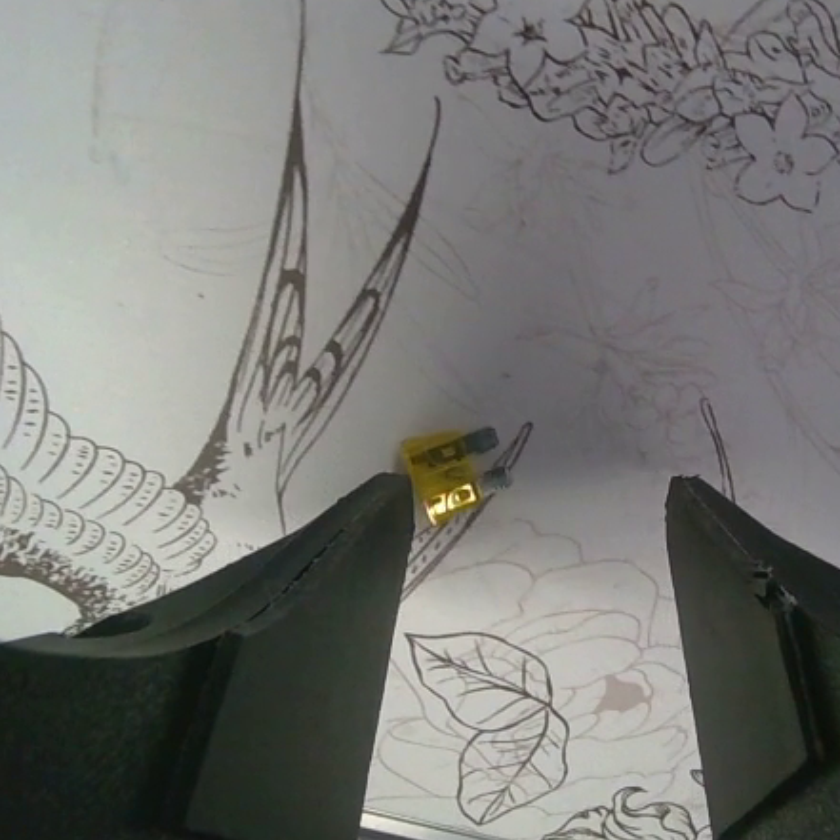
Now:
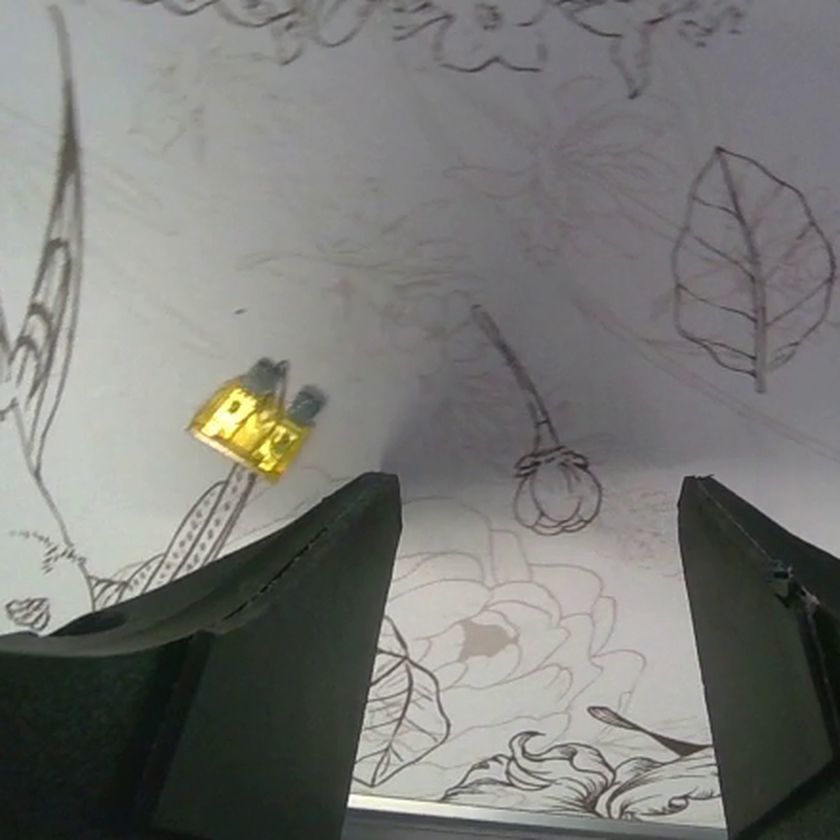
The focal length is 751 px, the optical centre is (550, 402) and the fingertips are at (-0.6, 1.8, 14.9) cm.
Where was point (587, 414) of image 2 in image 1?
[767, 504]
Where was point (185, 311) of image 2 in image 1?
[460, 367]
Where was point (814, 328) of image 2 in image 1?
out of view
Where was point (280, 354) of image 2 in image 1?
[528, 416]
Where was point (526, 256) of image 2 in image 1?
[757, 362]
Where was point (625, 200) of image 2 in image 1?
out of view
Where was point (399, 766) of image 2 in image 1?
[509, 807]
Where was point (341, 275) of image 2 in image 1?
[602, 355]
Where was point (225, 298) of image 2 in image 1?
[498, 361]
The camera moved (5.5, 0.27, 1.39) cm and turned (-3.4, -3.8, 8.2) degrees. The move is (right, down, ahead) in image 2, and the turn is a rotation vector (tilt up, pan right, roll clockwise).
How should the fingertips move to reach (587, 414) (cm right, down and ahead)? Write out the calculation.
In image 1: (767, 504)
Lens distortion: small
Corrected for the turn = (767, 504) rotated by (3.4, 3.8, -8.2) degrees = (830, 425)
Disparity in x = 830 - 587 = 243 px
Pixels from centre = 830 - 550 = 280 px
Depth = (focal length * move right - pixels from centre * move ahead) / disparity = (751 * 5.5 - 280 * 1.39) / 243 = (4130.5 - 389.2) / 243 = 3741.3 / 243 = 15.4 cm
Right of the camera = (x - centre x) * depth / focal length = (587 - 550) * 15.4 / 751 = 0.8 cm
Down from the camera = (y - centre y) * depth / focal length = (414 - 402) * 15.4 / 751 = 0.2 cm
Offset = (right, down, depth) - fingertips = (0.8, 0.2, 15.4) - (-0.6, 1.8, 14.9) = (1.4, -1.6, 0.5) cm
Between the fingers? no
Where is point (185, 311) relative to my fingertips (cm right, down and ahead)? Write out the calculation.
In image 1: (460, 367)
Lens distortion: small
Corrected for the turn = (460, 367) rotated by (3.4, 3.8, -8.2) degrees = (503, 332)
Disparity in x = 503 - 185 = 318 px
Pixels from centre = 503 - 550 = -47 px
Depth = (focal length * move right - pixels from centre * move ahead) / disparity = (751 * 5.5 - (-47) * 1.39) / 318 = (4130.5 - (-65.33)) / 318 = 4195.83 / 318 = 13.2 cm
Right of the camera = (x - centre x) * depth / focal length = (185 - 550) * 13.2 / 751 = -6.4 cm
Down from the camera = (y - centre y) * depth / focal length = (311 - 402) * 13.2 / 751 = -1.6 cm
Offset = (right, down, depth) - fingertips = (-6.4, -1.6, 13.2) - (-0.6, 1.8, 14.9) = (-5.8, -3.4, -1.7) cm
Between the fingers? no
